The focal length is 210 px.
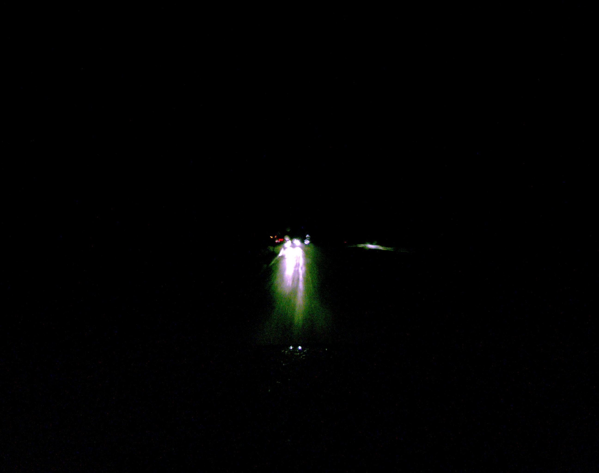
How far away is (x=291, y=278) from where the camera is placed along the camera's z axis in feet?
28.0

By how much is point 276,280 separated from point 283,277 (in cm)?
59

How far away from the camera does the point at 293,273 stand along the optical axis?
9.88 meters

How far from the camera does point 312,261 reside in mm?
13829

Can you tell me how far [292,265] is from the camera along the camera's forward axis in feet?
42.3

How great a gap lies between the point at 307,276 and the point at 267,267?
2914 mm

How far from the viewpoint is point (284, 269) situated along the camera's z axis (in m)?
11.0

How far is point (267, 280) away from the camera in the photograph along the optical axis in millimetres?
8273

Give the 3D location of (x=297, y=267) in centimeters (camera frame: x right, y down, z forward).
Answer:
(-17, 156, 1149)

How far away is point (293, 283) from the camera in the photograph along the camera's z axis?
25.2 feet

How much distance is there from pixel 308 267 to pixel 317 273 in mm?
1796

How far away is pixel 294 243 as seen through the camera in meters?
36.8

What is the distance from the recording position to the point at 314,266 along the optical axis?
1165 centimetres

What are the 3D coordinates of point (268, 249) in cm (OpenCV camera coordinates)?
(-349, 110, 2281)

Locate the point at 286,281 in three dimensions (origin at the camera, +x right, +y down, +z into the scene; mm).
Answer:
(-522, 1628, 7983)
